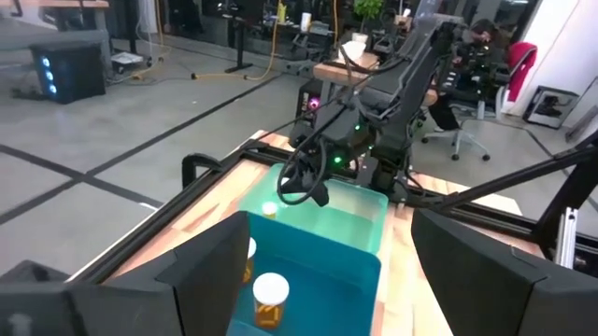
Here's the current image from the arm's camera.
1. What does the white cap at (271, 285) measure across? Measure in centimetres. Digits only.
4.6
